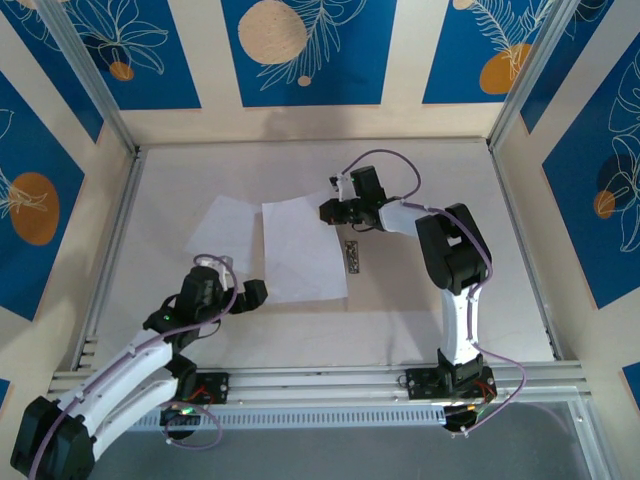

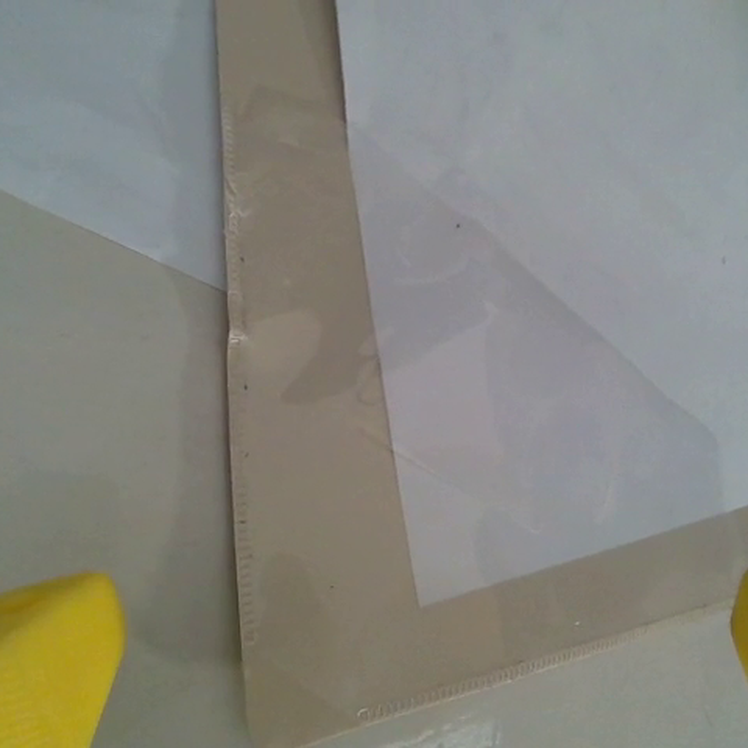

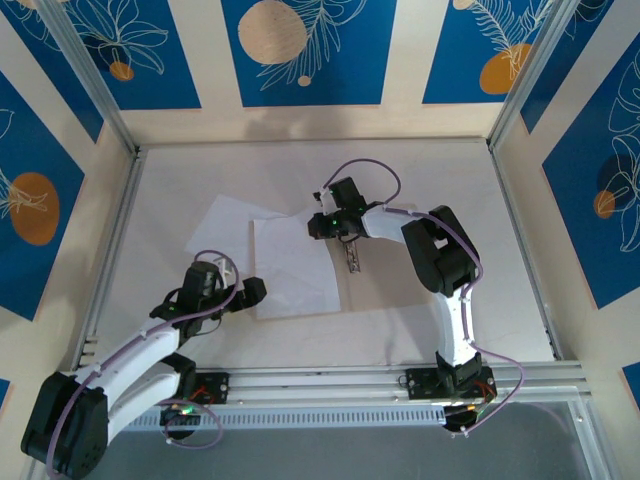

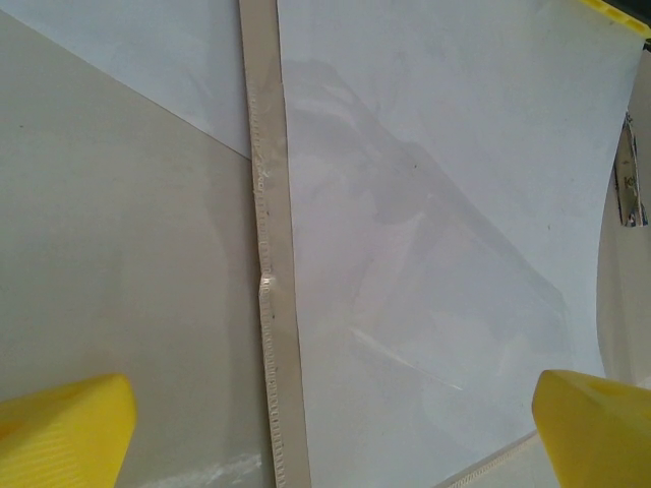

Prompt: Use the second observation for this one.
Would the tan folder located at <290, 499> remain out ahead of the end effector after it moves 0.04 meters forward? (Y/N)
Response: Y.

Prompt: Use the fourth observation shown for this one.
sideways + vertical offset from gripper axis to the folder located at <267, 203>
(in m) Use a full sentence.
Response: In its own frame, the gripper should go toward the folder located at <267, 203> by 0.021 meters to the left and 0.028 meters up.

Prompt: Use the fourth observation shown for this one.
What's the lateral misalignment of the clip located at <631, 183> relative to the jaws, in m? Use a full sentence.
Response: The off-center distance of the clip located at <631, 183> from the gripper centerline is 0.217 meters to the right.

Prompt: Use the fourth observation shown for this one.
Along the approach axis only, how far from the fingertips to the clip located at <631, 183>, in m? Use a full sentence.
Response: Depth-wise, along the approach, the clip located at <631, 183> lies in front of the fingers by 0.208 meters.

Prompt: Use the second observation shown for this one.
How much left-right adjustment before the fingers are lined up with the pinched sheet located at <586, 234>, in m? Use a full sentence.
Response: To be in line with the pinched sheet located at <586, 234>, the fingertips should slide 0.061 meters to the right.

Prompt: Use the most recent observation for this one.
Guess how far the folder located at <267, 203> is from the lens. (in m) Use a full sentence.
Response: The camera sees the folder located at <267, 203> at a depth of 0.129 meters.

